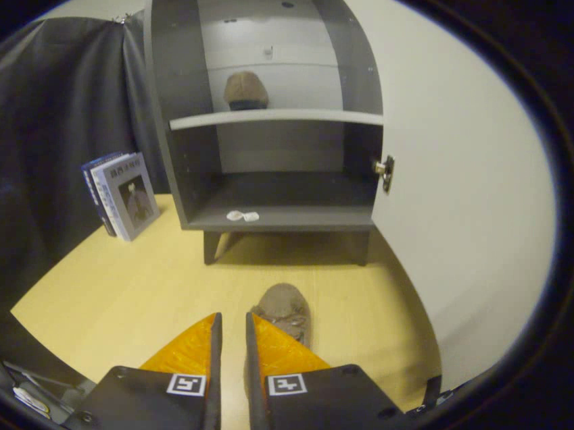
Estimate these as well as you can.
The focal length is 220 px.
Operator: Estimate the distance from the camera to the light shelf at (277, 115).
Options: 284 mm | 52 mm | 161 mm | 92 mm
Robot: 284 mm
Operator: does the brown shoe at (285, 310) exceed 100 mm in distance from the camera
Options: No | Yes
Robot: Yes
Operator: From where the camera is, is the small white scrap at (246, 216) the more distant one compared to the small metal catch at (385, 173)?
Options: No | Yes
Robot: Yes
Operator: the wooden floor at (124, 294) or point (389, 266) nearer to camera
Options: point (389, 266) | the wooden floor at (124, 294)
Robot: the wooden floor at (124, 294)
